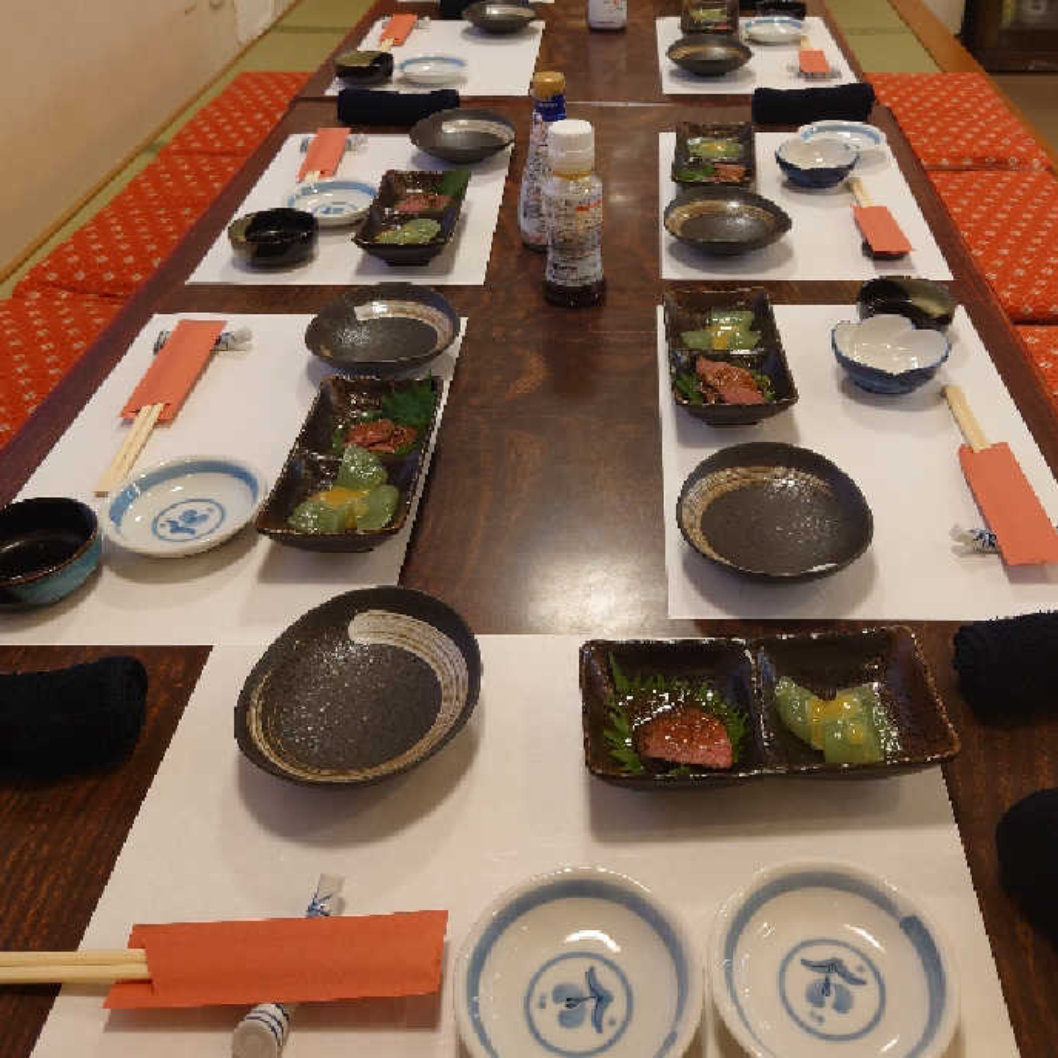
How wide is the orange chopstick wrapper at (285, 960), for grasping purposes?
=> 1.3 inches.
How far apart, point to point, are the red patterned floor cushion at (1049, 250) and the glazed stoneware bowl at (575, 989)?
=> 40.7 inches.
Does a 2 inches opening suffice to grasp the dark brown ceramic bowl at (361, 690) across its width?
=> No.
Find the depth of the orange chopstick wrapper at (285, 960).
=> 23.4 inches.
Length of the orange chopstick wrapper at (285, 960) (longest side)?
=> 5.2 inches.
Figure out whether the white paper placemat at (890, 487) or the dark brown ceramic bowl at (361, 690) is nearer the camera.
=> The dark brown ceramic bowl.
